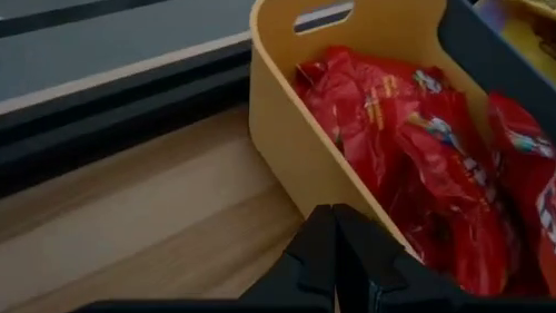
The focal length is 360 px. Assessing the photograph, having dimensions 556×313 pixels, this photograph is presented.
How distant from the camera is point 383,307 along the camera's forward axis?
57mm

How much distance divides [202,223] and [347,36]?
100 millimetres

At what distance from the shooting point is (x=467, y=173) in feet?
0.409

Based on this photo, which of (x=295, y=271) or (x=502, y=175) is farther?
(x=502, y=175)

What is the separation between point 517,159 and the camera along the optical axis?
0.129m

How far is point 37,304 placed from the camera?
117mm

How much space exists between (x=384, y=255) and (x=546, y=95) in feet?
0.357

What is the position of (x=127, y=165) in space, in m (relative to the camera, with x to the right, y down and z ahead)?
(-0.060, 0.004, 0.145)

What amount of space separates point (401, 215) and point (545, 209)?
4.9 cm

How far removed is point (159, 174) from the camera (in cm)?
14.6

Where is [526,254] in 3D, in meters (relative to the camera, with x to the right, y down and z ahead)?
(0.091, 0.036, 0.127)

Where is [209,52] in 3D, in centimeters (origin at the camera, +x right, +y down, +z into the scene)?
(-3.0, -4.5, 15.9)

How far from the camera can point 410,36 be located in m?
0.161

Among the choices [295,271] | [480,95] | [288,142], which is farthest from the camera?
[480,95]

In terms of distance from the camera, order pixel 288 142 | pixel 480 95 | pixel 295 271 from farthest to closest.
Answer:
pixel 480 95, pixel 288 142, pixel 295 271

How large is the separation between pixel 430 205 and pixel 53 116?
5.38 inches

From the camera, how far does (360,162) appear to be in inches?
4.99

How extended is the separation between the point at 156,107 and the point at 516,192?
0.455 ft

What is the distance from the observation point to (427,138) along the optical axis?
0.127 m

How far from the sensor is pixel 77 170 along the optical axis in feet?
0.459

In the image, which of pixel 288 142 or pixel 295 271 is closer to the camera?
pixel 295 271

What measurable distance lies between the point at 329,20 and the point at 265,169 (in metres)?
0.070

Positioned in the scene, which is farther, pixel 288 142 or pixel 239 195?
pixel 239 195
